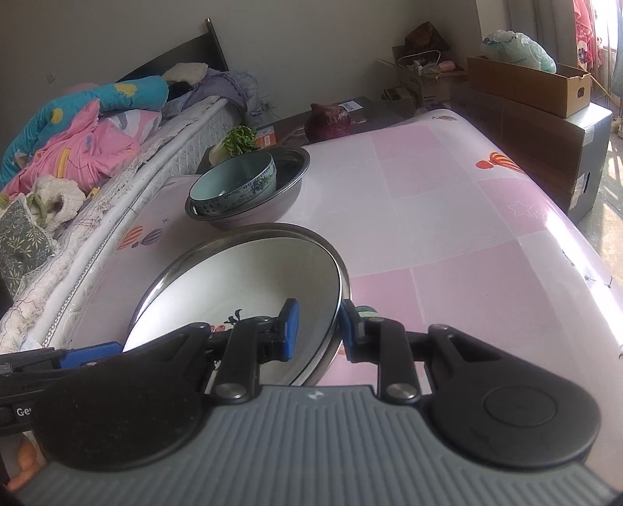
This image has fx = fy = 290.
What's the range from the camera to pixel (365, 90)? [centimetres]
167.7 cm.

What's the range from the camera to pixel (359, 253)? [centimetres]
26.8 cm.

What's the range from the camera to pixel (124, 211)? [centimetres]
59.4 cm.

What's the range from the camera to pixel (146, 245)? [centimetres]
40.0 cm.

